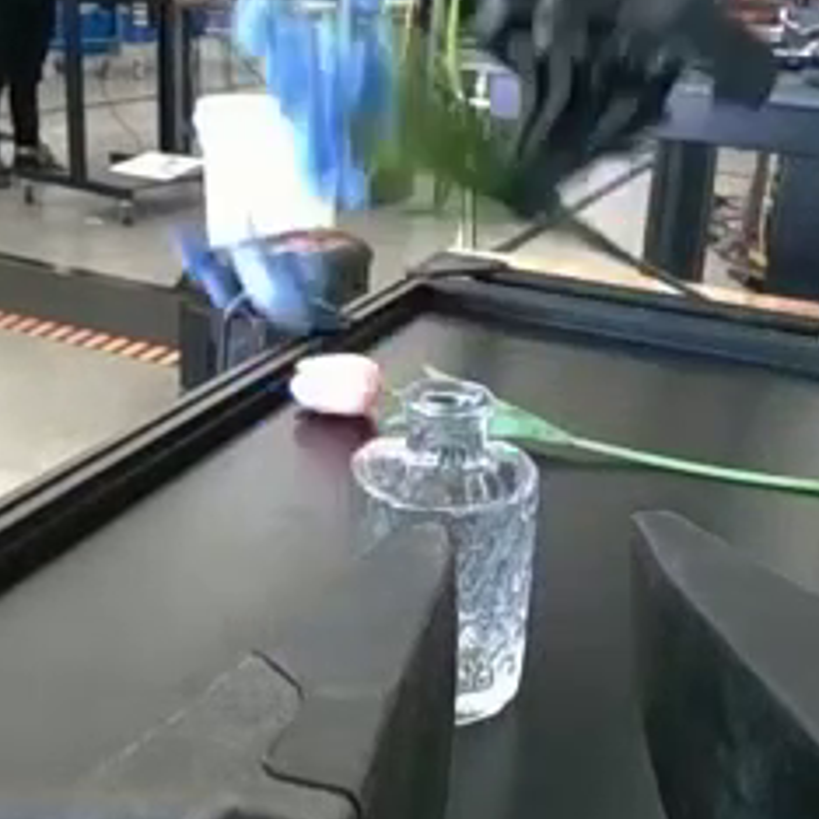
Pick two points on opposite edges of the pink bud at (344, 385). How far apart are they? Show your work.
Actual size: about 4.7 cm
Opposite edges: (292, 385), (379, 385)
Size in the image = 379 - 292 = 87 px
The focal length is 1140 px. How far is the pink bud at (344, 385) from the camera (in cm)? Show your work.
Distance = focal length * actual size / size in the image = 1140 * 4.7 / 87 = 61.6 cm
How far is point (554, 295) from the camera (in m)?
0.81
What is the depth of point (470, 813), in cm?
34.6
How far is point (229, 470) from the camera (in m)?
0.56
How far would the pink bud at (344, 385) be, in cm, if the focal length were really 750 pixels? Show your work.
Distance = focal length * actual size / size in the image = 750 * 4.7 / 87 = 40.5 cm
